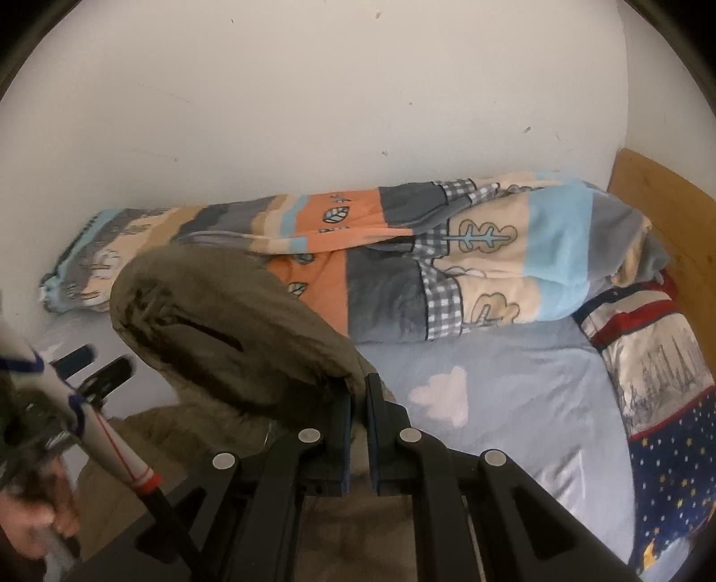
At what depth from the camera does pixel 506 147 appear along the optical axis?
0.63 meters

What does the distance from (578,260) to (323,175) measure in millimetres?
717

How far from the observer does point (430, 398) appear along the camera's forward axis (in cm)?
36.4

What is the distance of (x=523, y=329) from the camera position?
44.1cm

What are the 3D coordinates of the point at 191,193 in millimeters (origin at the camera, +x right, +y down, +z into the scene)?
(-599, -427, 823)

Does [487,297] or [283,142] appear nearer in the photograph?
[487,297]

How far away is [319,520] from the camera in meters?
0.21

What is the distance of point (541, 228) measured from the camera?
1.220 feet

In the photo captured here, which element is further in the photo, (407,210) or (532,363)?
(407,210)

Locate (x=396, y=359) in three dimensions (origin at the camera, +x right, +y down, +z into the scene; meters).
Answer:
(0.064, 0.076, 0.414)

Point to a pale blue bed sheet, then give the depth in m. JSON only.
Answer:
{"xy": [492, 358], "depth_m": 0.402}

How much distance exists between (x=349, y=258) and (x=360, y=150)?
458 mm

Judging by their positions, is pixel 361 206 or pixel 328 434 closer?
pixel 328 434

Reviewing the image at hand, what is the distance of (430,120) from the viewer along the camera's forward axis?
0.62 m

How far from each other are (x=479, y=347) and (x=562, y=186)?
0.34 metres

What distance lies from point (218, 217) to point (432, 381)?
0.58 meters

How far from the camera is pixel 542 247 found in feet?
1.21

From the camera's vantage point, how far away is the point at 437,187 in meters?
0.49
